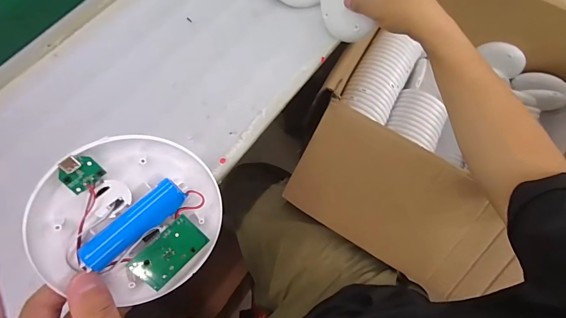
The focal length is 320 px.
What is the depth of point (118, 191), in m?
0.198
